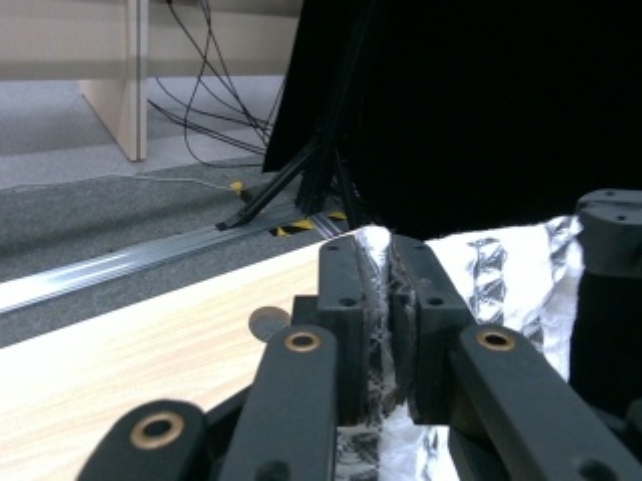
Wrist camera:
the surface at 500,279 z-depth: 4.4in
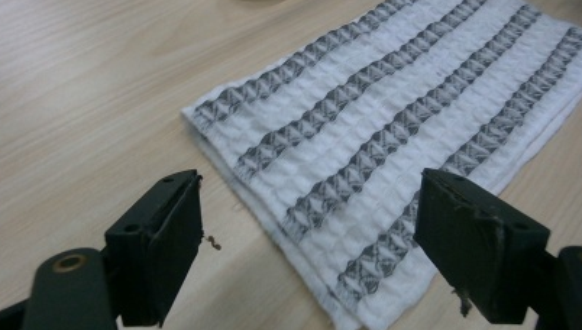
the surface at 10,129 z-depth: 6.0in
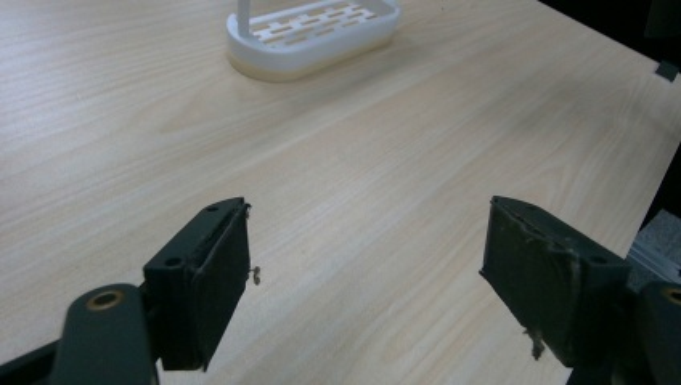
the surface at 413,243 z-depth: 7.4in
